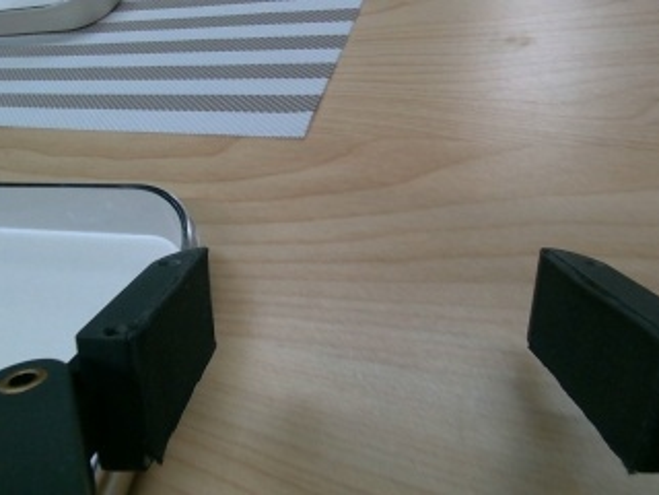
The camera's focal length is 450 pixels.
Prompt: Let me know the depth of the placemat at (136, 83). Roughly is fine.
Response: From where the picture was taken, the placemat at (136, 83) is about 23 cm away.

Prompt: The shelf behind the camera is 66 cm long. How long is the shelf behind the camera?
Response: 66 cm

Prompt: How far is pixel (62, 436) from the placemat at (136, 83)? Roughly is fine.
Response: In the real scene, pixel (62, 436) and the placemat at (136, 83) are separated by 22 cm, point to point.

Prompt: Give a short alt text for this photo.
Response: Open gripper over a wooden table

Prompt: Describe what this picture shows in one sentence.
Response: Two black gripper jaws are open above a light wooden surface, with a white tray-like item at the left and a striped placemat behind it.

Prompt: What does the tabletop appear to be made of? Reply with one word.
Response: Wood

